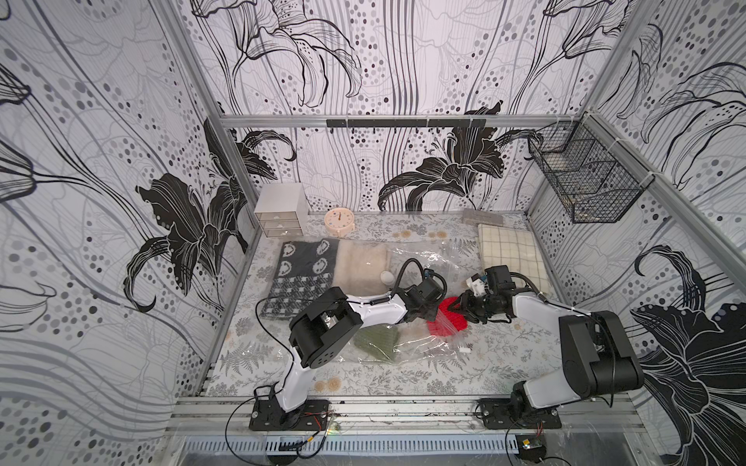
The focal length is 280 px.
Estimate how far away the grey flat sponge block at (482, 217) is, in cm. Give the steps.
Actual size: about 17.0 cm
Edges: (462, 215), (503, 219)
Size in pixels = sqrt((503 - 462)^2 + (219 - 215)^2) = 41 px
Depth = focal length * actual size / size in pixels = 280 * 17.0 / 41 = 116.1 cm
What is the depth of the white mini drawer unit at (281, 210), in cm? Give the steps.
Actual size: about 21.5 cm
Edges: (280, 183), (282, 236)
Size in pixels = sqrt((282 - 280)^2 + (236 - 183)^2) = 53 px
Depth = focal length * actual size / size in pixels = 280 * 21.5 / 53 = 113.6 cm
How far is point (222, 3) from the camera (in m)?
0.709
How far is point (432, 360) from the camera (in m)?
0.843
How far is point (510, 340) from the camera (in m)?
0.882
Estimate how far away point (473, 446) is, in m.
0.710
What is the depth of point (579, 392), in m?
0.462
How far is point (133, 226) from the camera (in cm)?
63.4
